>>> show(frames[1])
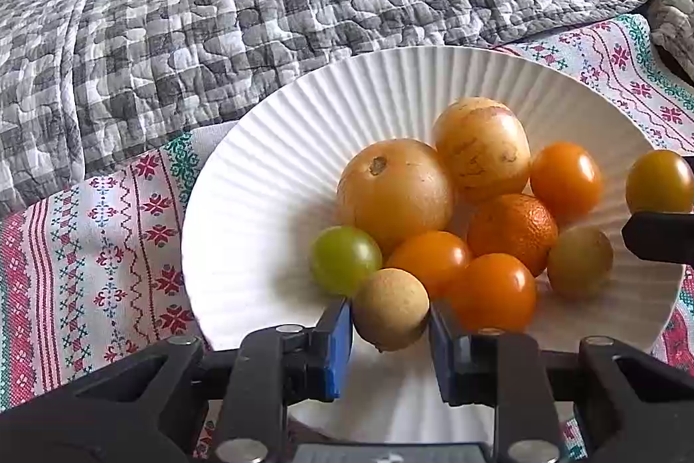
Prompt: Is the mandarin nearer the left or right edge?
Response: right

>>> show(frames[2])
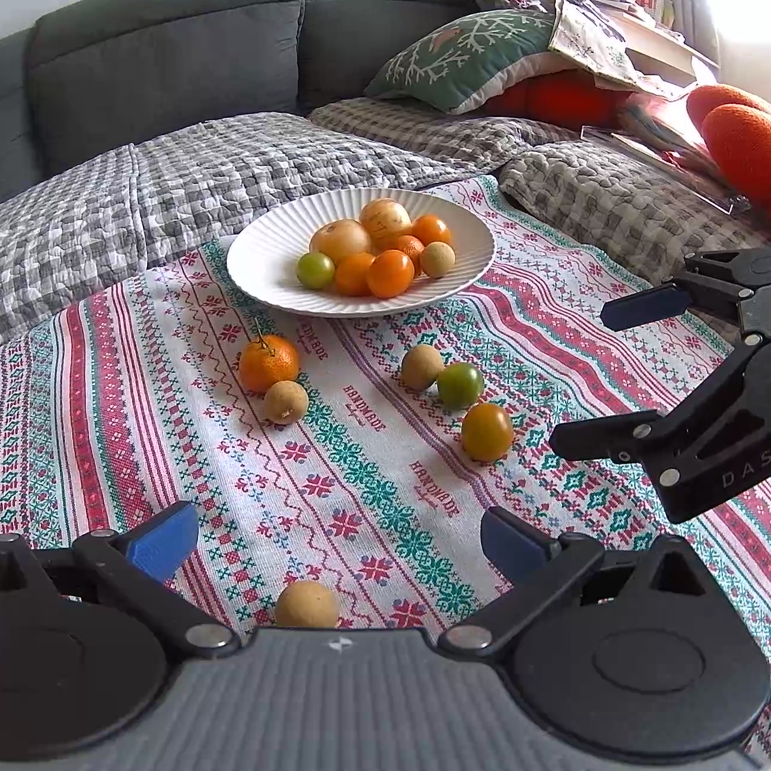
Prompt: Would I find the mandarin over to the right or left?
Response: left

